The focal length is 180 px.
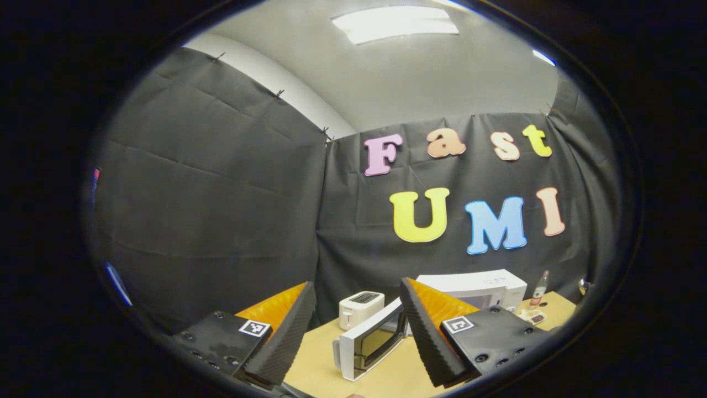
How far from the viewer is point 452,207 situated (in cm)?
86.6

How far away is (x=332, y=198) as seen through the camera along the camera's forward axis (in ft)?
4.113

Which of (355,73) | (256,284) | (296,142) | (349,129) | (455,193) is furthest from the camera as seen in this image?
(349,129)

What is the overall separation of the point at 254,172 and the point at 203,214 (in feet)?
1.271

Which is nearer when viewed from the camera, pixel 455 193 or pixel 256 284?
pixel 256 284

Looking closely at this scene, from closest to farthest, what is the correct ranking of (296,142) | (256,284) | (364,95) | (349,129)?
(256,284), (296,142), (364,95), (349,129)

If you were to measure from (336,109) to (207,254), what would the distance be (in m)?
3.064

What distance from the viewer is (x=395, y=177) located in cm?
110.8

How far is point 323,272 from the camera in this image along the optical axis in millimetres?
1093

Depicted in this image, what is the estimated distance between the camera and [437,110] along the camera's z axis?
7.517ft

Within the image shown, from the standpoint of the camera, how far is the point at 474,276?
0.546m

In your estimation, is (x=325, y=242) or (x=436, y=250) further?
(x=325, y=242)

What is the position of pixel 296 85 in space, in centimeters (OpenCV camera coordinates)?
(-83.5, -190.4, 191.7)

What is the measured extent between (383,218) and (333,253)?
16.45 inches

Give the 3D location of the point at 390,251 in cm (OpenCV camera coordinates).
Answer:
(19.9, 31.8, 94.2)

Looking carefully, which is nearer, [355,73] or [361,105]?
[355,73]

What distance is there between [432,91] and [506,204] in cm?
230.1

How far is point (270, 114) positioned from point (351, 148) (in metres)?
0.703

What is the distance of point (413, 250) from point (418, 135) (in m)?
0.885

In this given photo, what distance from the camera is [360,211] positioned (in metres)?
1.122

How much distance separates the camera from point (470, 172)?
85.5cm

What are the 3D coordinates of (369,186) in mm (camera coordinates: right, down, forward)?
(96, -121, 1174)

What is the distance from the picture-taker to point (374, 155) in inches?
49.52
